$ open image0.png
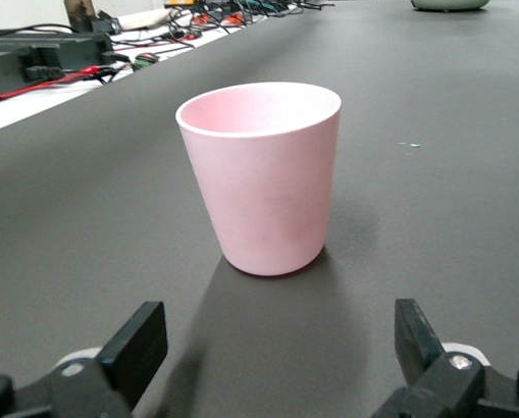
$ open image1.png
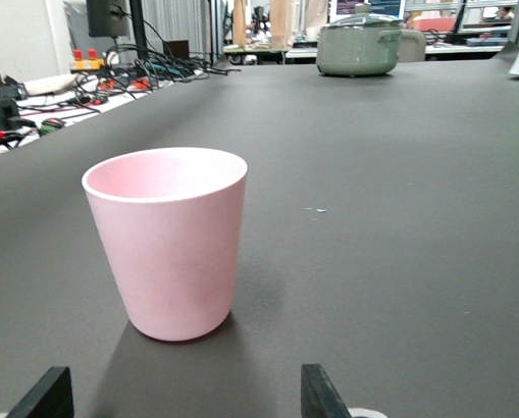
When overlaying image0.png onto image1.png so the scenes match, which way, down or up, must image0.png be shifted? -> Down
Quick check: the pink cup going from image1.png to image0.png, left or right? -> Right
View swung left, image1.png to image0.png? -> Yes
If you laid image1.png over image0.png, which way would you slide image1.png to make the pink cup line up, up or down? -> Up
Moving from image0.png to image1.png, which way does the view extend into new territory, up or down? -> Up
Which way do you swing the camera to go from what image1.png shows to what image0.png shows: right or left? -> Left
